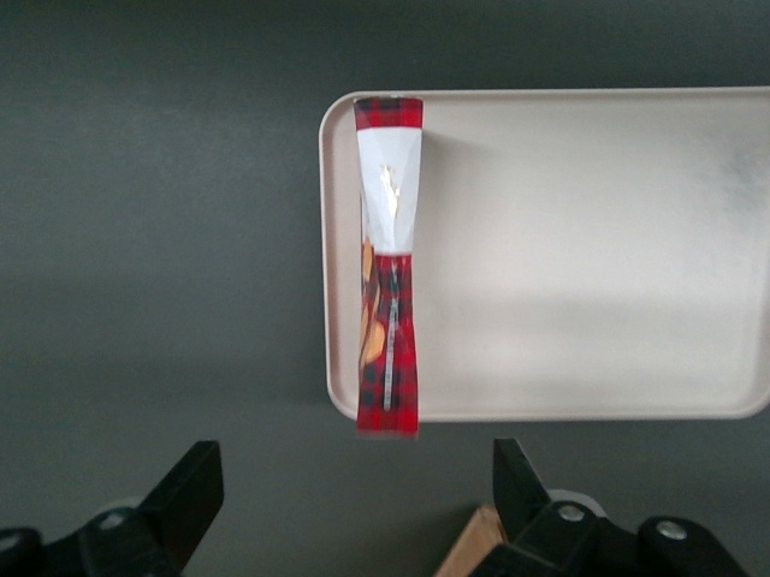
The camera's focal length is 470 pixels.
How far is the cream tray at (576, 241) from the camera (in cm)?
38.3
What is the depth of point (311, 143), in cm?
36.9
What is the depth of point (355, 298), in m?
0.386
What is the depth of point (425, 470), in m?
0.414
